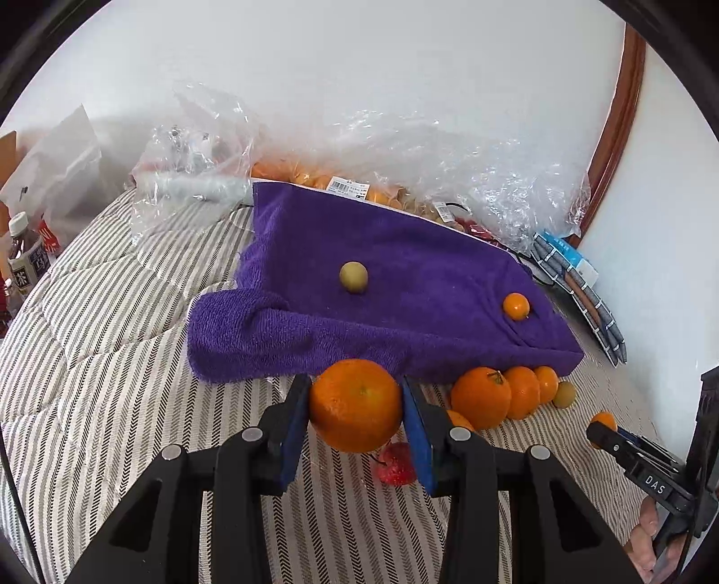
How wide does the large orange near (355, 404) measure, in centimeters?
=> approx. 3.7 cm
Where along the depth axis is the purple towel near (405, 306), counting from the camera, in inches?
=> approx. 9.3 in
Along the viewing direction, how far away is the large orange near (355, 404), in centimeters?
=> approx. 10.0 cm
